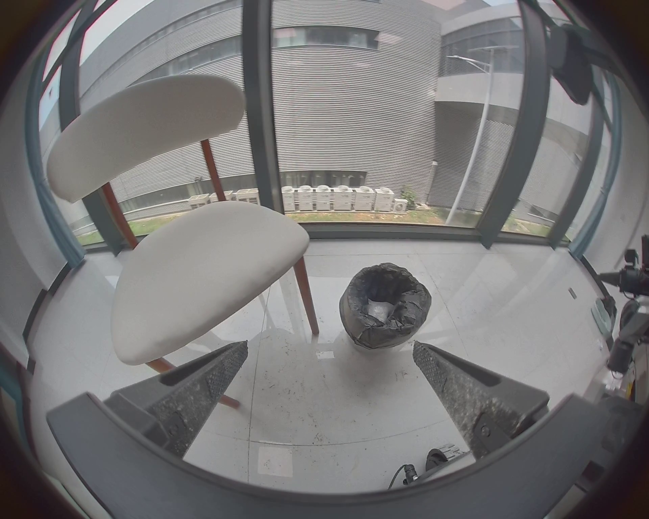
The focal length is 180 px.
For this image, is the camera closer to the spot at (477, 239) or not, when compared with the spot at (211, 278)? True or false? false
Is the camera more than 40cm away from the spot at (334, 153)? True or false? true
Depth-wise, the spot at (308, 179) or the spot at (174, 238): which comes first? Answer in a sentence. Looking at the spot at (308, 179) and the spot at (174, 238), the camera sits closer to the spot at (174, 238).
depth from camera for the spot at (453, 221)
Tell me briefly. The depth at the spot at (453, 221) is 105.0cm.
How far is the spot at (334, 153) away from the spot at (211, 278)? Answer in a sentence. The spot at (211, 278) lies at a distance from the spot at (334, 153) of about 81.1cm.
Would the spot at (375, 151) be more than 32cm from the camera in this shot? True or false? true
